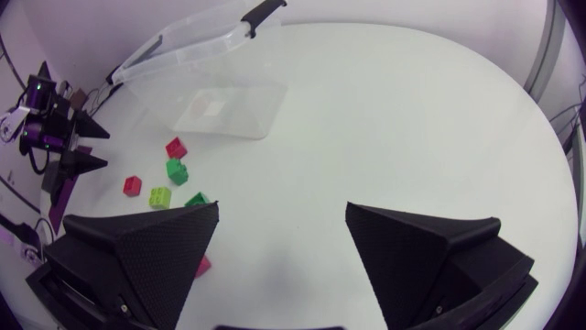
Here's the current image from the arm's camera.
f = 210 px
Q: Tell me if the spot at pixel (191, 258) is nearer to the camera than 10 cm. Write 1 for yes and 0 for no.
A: 1
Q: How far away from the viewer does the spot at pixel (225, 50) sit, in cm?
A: around 17 cm
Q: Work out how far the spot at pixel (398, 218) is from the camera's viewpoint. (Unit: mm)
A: around 61 mm
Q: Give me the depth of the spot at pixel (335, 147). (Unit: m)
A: around 0.29 m
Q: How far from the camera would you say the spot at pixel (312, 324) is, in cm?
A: around 16 cm
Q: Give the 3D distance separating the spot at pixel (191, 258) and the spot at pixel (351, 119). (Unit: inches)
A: around 12 in
